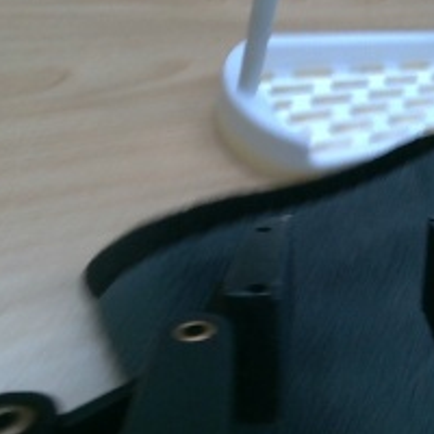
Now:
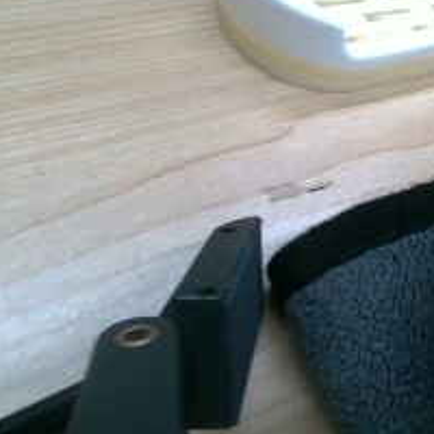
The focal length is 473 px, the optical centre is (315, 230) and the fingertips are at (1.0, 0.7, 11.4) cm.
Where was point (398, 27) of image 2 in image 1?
[357, 137]
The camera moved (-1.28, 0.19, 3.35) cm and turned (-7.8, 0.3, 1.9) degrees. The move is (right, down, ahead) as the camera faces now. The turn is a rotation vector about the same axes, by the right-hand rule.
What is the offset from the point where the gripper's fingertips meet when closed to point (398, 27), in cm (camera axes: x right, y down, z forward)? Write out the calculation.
Same point in image 1: (357, 137)
Lens distortion: small
With the camera's turn undone = (357, 137) rotated by (7.8, -0.3, -1.9) degrees = (352, 67)
Shift in x = 352 - 398 = -46 px
Pixels from centre = 352 - 315 = 37 px
Depth = (focal length · move right - pixels from centre · move ahead) / shift = (473 · (-1.28) - 37 · 3.35) / (-46) = (-605.44 - 123.95) / (-46) = -729.39 / (-46) = 15.9 cm
Right of the camera = (x - centre x) · depth / focal length = (398 - 315) · 15.9 / 473 = 2.8 cm
Down from the camera = (y - centre y) · depth / focal length = (27 - 230) · 15.9 / 473 = -6.8 cm
From the fingertips = (right, down, depth) - fingertips = (2.8, -6.8, 15.9) - (1.0, 0.7, 11.4) = (1.8, -7.5, 4.5) cm
Between the fingers? no
